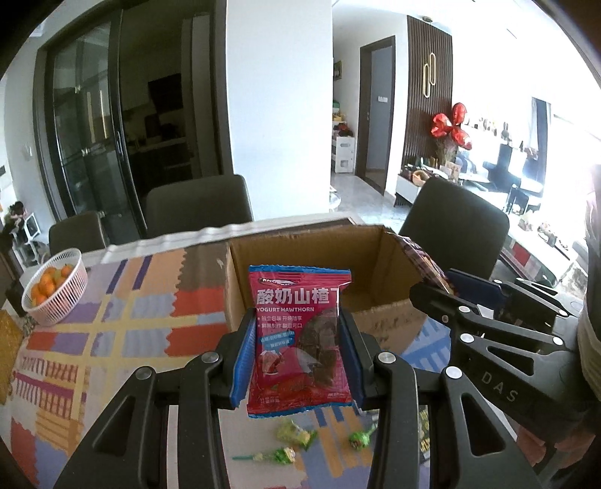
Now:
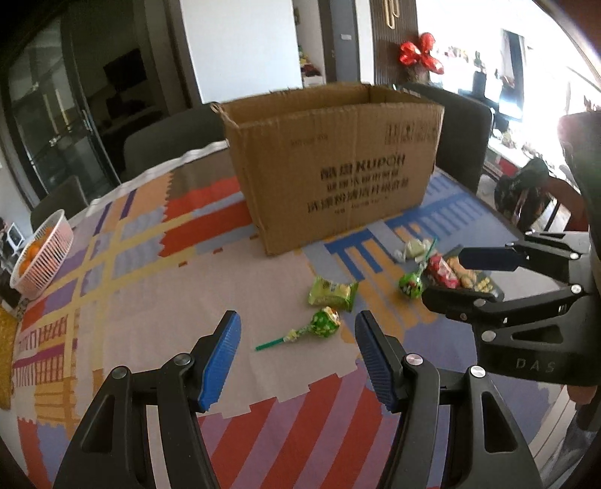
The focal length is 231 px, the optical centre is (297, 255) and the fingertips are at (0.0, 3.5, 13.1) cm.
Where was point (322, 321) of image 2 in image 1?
[282, 457]
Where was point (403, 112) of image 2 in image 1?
[394, 310]
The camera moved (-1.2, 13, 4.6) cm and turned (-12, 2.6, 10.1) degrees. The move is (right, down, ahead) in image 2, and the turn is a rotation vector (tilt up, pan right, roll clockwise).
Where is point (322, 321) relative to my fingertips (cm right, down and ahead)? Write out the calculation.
Same point in image 1: (282, 457)
Lens distortion: too large to triangulate
Estimated depth ≈ 18.2 cm
Right of the camera = (x − centre x) × depth / focal length = (322 − 297) × 18.2 / 231 = 2.0 cm
Down from the camera = (y − centre y) × depth / focal length = (321 − 255) × 18.2 / 231 = 5.2 cm
Offset = (right, down, depth) − fingertips = (2.0, 5.2, 18.2) − (0.0, 3.5, 13.1) = (2.0, 1.7, 5.1) cm
Would closing now pinch that exact spot? no
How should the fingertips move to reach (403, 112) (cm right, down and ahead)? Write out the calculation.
Same point in image 1: (394, 310)
Lens distortion: too large to triangulate
Estimated depth ≈ 17.3 cm
Right of the camera ≈ 10.1 cm
Down from the camera ≈ -13.7 cm
Offset = (right, down, depth) − fingertips = (10.1, -13.7, 17.3) − (0.0, 3.5, 13.1) = (10.1, -17.2, 4.2) cm
Would closing now pinch that exact spot? no
